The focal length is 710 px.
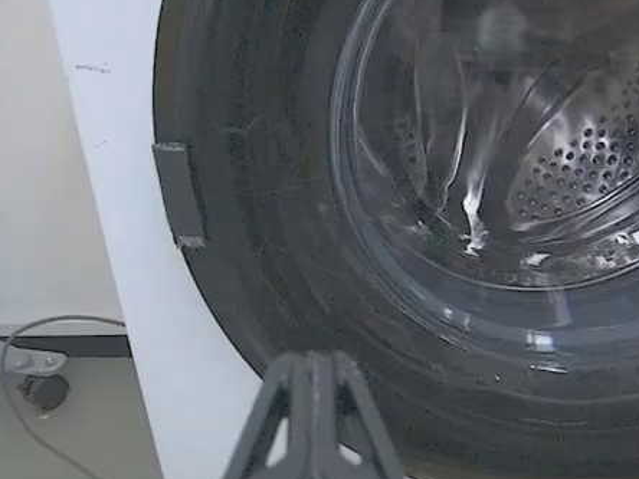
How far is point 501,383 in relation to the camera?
1.521 ft

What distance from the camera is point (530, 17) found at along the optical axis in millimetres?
426

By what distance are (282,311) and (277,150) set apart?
3.90 inches

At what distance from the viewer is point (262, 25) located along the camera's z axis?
1.264 feet

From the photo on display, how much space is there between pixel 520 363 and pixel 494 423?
0.047 m

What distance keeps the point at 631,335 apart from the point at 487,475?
0.137 metres

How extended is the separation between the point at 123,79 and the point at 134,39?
0.024 metres

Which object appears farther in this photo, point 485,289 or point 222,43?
point 485,289

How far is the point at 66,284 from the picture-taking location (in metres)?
1.127

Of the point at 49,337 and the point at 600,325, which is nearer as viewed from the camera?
the point at 600,325

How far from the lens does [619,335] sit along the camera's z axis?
0.475m

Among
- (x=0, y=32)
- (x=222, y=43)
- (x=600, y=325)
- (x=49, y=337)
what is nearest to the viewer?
(x=222, y=43)

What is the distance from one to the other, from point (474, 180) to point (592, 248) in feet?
0.321

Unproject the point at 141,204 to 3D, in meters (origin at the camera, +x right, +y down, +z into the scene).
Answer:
(-0.112, -0.021, 0.449)

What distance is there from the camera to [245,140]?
1.338 feet

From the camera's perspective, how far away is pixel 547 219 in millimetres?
486

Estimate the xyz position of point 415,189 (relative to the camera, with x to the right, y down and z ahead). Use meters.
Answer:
(0.063, -0.032, 0.476)

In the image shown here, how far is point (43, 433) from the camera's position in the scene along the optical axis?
99.4cm

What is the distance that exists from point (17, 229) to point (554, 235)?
86.9 centimetres

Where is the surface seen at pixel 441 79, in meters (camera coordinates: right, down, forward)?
(0.074, -0.097, 0.447)

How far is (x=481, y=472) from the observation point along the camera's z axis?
461 mm

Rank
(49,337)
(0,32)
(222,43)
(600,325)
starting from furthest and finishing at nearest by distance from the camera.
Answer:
(49,337) > (0,32) > (600,325) > (222,43)
